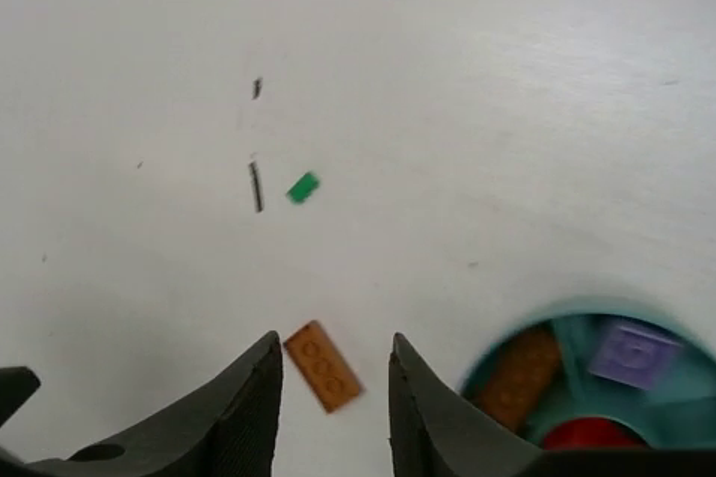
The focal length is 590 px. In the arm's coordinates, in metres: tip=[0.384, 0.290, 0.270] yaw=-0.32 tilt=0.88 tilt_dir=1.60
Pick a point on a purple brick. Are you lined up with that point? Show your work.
Purple brick: pixel (636, 356)
Where the gripper would land, going straight down: (500, 276)
Error right in the image ≈ 0.080 m
Error up in the image ≈ -0.034 m
Image right, in the arm's axes = (cos(yaw), sin(yaw)) = (cos(-0.32), sin(-0.32)) = (0.949, -0.315)
Image up, in the arm's axes = (-sin(yaw), cos(yaw)) = (0.315, 0.949)
Move = error right · image right + error up · image up = 0.080 · (0.949, -0.315) + (-0.034) · (0.315, 0.949) = (0.065, -0.057) m
New position = tip + move = (0.384, 0.290) + (0.065, -0.057) = (0.449, 0.233) m
Distance to move = √(0.065² + (-0.057)²) = 0.086 m
Lined up (within 0.02 m)? 0.086 ≥ 0.02, so no
